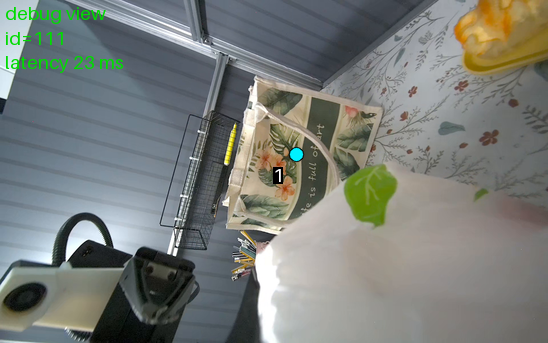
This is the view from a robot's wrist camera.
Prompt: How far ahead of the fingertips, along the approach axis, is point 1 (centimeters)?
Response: 27.0cm

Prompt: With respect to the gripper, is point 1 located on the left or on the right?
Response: right

